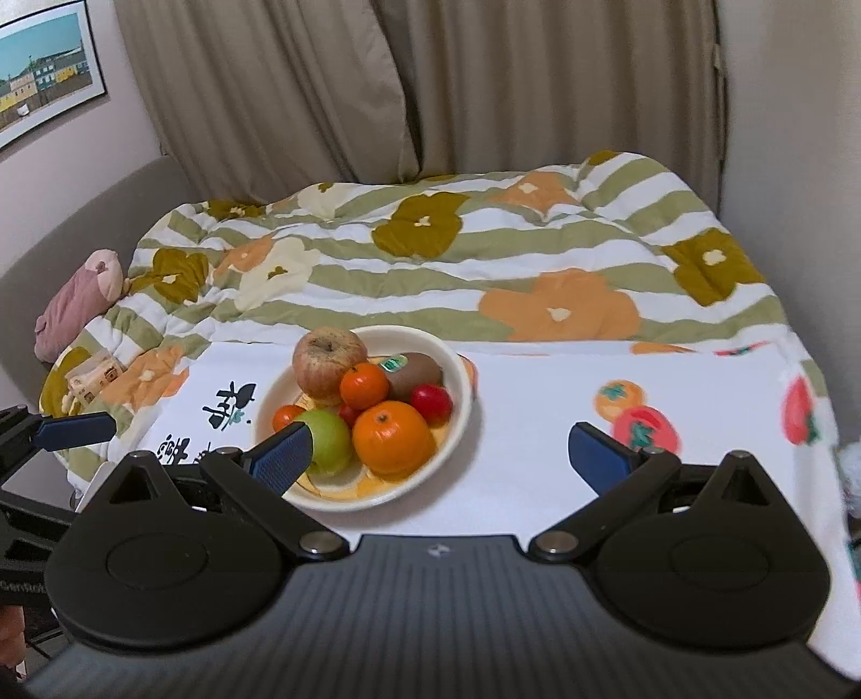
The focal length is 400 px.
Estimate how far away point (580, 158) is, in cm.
119.3
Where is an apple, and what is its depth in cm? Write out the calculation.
Location: (324, 355)
Edges: (304, 392), (346, 330)
Apparent span = √((346 − 304)² + (392 − 330)²) = 75 px
Physical span ≈ 6.9 cm
Distance from the camera = focal length × physical span / apparent span = 400 × 6.9 / 75 = 36.8 cm
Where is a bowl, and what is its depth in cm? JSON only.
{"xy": [402, 338], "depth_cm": 39.2}
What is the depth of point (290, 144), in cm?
128.4
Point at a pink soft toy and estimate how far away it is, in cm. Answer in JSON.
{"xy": [94, 287], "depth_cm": 83.6}
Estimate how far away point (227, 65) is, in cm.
110.3
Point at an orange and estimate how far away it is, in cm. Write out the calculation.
Location: (393, 440)
Edges: (358, 456), (426, 423)
Apparent span = √((426 − 358)² + (456 − 423)²) = 76 px
Physical span ≈ 5.8 cm
Distance from the camera = focal length × physical span / apparent span = 400 × 5.8 / 76 = 30.5 cm
